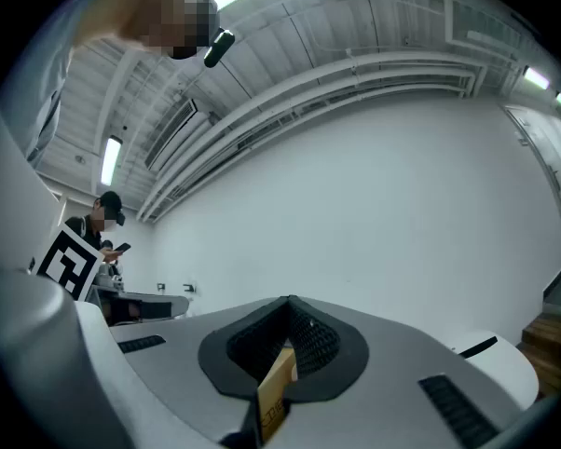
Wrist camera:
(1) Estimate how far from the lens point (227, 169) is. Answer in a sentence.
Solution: The depth is 1779 millimetres.
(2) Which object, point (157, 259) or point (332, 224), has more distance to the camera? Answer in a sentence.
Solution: That's point (157, 259).
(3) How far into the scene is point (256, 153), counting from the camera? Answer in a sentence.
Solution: Its depth is about 1581 millimetres.
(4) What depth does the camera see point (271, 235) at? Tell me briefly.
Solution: 1154 millimetres.
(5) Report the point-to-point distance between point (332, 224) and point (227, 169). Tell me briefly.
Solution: Estimated: 1548 millimetres.
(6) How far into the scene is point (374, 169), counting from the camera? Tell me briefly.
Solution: 894 millimetres, roughly.
